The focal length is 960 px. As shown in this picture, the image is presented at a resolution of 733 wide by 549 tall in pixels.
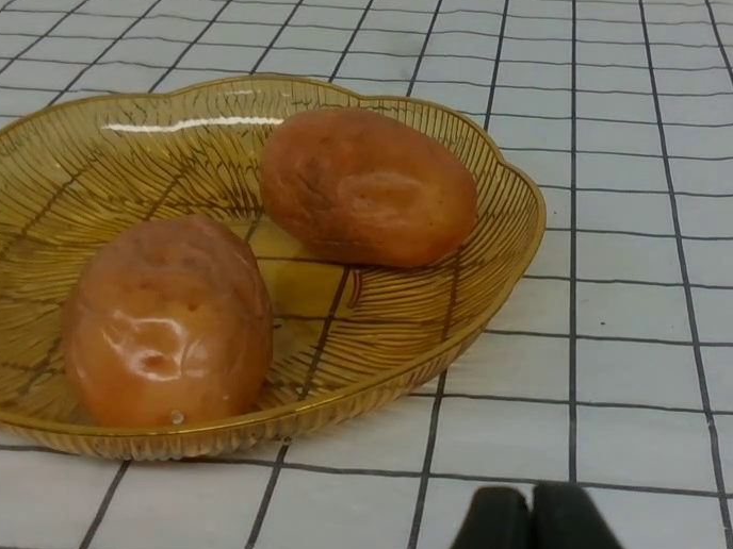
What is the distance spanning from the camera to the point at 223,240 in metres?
0.339

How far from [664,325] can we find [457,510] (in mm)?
131

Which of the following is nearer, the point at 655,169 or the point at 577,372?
the point at 577,372

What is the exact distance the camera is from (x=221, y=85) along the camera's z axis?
49.4cm

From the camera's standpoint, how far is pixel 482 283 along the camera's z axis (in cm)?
39.1

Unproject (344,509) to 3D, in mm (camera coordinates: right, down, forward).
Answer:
(-7, 75, 310)

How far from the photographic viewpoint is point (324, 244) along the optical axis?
0.407 metres

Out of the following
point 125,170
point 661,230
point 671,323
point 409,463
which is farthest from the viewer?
point 125,170

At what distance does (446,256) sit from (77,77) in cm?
30.5

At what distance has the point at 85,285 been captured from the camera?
317 mm

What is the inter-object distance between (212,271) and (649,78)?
37.3cm

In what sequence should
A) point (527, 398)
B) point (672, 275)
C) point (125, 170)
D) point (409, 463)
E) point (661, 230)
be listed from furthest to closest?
point (125, 170) > point (661, 230) > point (672, 275) > point (527, 398) > point (409, 463)

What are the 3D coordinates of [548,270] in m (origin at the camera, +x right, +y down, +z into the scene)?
(0.079, -0.002, 0.417)

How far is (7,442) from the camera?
0.348 m

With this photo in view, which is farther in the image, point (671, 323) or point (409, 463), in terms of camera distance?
point (671, 323)

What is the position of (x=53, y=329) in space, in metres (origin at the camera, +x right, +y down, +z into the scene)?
(-0.120, 0.022, 0.398)

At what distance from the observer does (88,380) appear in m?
0.301

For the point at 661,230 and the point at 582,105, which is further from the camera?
the point at 582,105

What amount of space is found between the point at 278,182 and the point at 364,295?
0.059 meters

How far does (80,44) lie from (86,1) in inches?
3.32

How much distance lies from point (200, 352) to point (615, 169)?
27.4 centimetres

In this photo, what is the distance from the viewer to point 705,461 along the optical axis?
315 millimetres

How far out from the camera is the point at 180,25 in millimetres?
686
